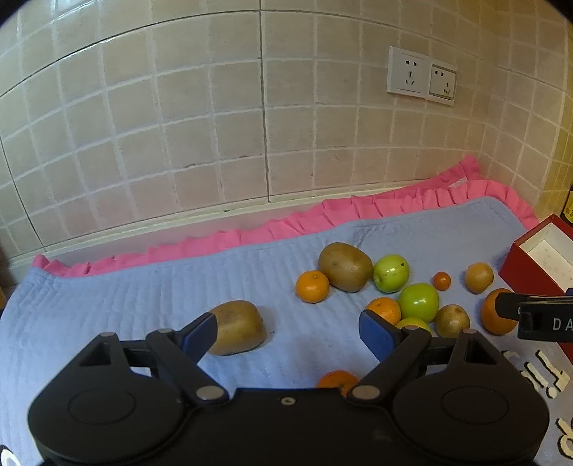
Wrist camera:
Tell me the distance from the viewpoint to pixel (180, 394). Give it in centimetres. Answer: around 5.6 cm
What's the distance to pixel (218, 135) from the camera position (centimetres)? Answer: around 39.3 cm
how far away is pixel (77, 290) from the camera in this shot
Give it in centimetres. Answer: around 29.0 cm
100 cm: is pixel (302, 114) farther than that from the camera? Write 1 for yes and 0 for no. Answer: 0
